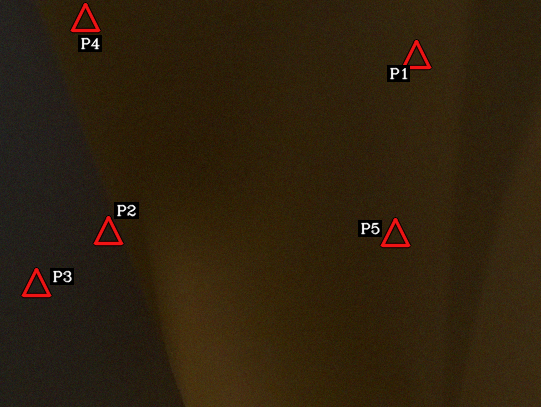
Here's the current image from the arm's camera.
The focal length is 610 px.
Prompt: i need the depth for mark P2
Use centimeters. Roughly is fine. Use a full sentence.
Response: The distance between the lens and mark P2 is 8 cm.

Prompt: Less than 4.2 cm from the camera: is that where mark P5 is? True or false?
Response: False

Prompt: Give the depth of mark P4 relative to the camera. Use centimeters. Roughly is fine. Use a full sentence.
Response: The camera's distance to mark P4 comes out to 8 cm.

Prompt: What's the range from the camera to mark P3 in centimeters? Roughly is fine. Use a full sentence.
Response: The camera sees mark P3 at a depth of 8 cm.

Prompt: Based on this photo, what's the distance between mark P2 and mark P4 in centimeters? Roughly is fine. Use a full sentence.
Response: Mark P2 and mark P4 sit about 3 cm from each other.

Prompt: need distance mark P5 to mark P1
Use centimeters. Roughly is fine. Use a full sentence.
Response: The actual distance between mark P5 and mark P1 is close to 3 cm.

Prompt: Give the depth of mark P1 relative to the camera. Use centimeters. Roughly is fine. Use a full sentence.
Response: The photo places mark P1 at a depth of 10 cm.

